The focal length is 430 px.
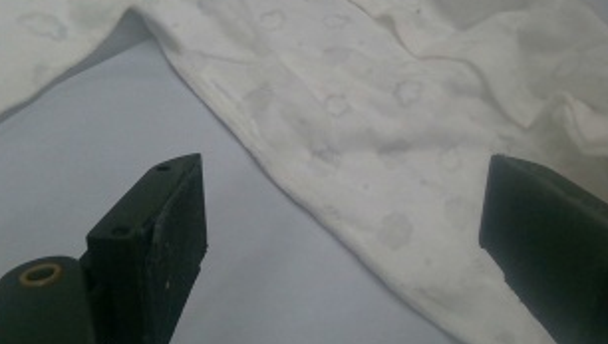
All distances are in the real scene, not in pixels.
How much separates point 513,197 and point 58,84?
0.564ft

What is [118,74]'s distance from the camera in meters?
0.186

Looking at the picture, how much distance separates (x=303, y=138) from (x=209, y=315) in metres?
0.084

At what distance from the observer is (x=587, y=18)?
24.4 cm

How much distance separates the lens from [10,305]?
2.37 inches

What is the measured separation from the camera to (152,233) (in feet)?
0.232

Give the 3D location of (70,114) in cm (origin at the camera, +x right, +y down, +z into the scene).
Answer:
(-9.3, -2.3, 17.0)

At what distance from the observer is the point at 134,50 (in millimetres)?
195

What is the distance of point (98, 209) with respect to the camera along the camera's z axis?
0.155m

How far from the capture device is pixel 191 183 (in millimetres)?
91

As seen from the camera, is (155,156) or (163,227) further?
(155,156)

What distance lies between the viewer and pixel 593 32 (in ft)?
0.793

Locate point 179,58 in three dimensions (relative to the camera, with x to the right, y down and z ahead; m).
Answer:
(-0.057, -0.052, 0.197)

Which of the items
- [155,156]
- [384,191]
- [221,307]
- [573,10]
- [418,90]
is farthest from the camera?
[573,10]

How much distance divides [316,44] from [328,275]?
12.3 cm

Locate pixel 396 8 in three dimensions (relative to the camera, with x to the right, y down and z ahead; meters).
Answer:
(0.056, -0.099, 0.263)

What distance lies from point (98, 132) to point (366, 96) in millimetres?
121

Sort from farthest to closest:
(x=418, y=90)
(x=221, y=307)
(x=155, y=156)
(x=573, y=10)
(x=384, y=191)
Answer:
(x=573, y=10) → (x=418, y=90) → (x=384, y=191) → (x=155, y=156) → (x=221, y=307)

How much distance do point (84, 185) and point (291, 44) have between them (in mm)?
121

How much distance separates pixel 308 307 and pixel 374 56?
141mm

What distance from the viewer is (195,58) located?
0.656 feet

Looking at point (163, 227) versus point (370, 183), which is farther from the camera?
point (370, 183)

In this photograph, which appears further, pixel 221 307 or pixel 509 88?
pixel 509 88
